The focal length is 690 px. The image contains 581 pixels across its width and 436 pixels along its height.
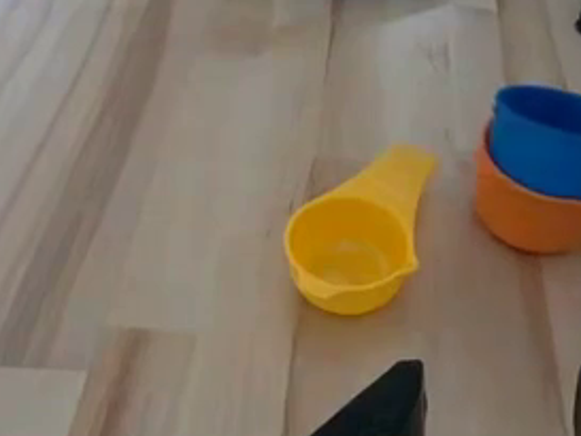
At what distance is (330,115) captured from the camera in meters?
0.482

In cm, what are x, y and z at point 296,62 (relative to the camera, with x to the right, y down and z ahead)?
(0.7, -11.2, 52.4)

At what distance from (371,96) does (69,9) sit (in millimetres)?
232

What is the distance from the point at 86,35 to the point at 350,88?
0.622 feet

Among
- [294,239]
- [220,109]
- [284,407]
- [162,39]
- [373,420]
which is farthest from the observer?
[162,39]

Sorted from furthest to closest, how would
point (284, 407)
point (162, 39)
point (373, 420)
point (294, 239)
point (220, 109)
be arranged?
point (162, 39), point (220, 109), point (294, 239), point (284, 407), point (373, 420)

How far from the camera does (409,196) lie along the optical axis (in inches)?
15.08

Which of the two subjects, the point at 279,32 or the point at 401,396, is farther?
the point at 279,32

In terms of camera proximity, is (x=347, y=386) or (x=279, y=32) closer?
(x=347, y=386)

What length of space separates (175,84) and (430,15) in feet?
0.718

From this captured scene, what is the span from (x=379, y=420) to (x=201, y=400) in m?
0.268

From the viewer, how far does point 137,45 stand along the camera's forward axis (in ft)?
1.749

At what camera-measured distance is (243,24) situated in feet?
1.823

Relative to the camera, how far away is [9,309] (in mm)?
375

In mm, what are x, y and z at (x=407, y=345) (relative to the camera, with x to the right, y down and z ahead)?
(61, 66, 352)

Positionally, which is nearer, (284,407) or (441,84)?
(284,407)

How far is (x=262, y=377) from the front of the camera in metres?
0.343

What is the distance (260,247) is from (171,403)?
4.08 inches

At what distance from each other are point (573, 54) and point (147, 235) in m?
0.366

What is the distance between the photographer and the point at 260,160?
45.1cm

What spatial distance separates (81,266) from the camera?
15.49 inches

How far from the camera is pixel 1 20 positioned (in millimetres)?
550

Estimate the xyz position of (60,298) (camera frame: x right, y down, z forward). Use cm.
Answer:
(-11.3, 4.2, 37.9)
